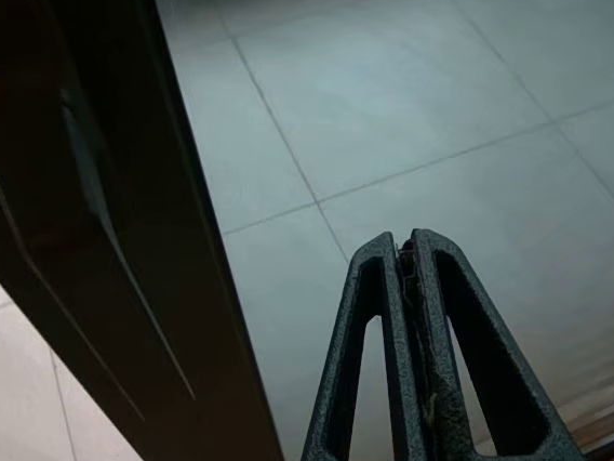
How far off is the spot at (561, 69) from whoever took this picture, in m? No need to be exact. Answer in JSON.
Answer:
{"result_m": 1.7}
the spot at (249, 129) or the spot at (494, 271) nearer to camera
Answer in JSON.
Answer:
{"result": "spot at (494, 271)"}
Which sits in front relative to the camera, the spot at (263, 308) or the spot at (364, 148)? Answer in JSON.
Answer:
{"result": "spot at (263, 308)"}
